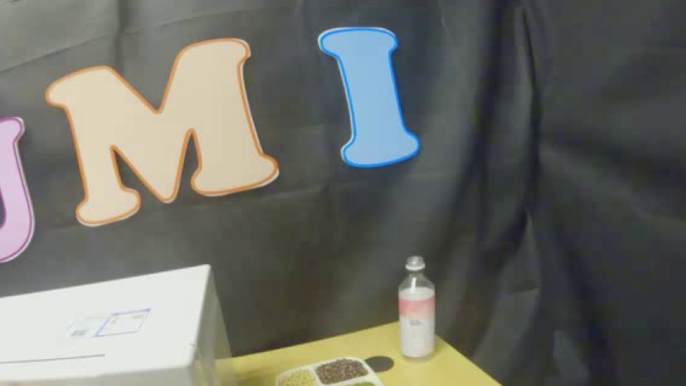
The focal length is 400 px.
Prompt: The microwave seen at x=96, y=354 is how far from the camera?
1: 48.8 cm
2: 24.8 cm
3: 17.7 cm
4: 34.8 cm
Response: 2

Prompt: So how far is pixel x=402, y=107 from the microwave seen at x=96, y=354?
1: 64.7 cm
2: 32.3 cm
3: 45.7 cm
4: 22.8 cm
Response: 1

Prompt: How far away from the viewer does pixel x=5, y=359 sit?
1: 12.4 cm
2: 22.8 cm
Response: 2

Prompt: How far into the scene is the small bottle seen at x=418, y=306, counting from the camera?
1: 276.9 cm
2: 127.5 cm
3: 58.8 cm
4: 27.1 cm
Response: 3

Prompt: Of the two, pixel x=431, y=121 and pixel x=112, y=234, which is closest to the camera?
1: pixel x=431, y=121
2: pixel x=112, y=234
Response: 2

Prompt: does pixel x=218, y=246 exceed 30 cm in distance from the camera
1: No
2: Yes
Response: 2

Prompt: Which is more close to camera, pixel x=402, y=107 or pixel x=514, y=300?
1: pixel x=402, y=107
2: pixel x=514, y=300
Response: 1

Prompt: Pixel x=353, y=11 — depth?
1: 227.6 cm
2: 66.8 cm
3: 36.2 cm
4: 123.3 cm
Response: 2

